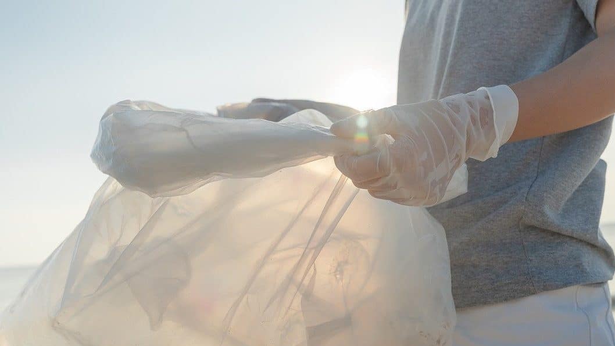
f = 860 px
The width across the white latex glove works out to 94 millimetres.
